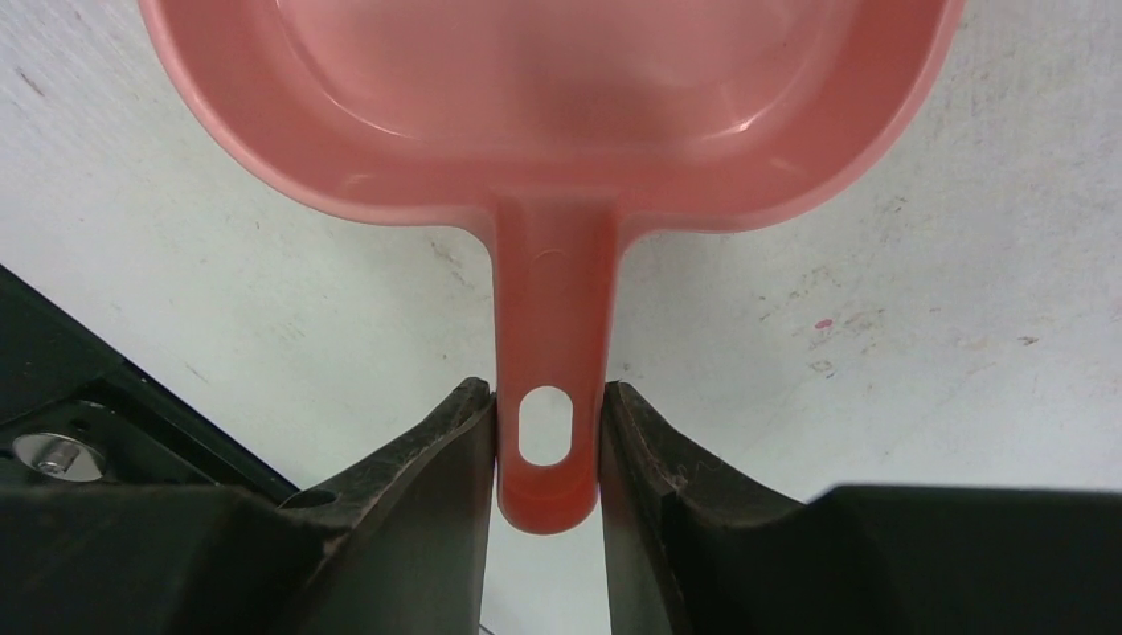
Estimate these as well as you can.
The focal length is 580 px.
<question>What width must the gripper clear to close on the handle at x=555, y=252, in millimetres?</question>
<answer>approximately 24 millimetres</answer>
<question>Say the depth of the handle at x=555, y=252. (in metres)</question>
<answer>approximately 0.121 metres</answer>
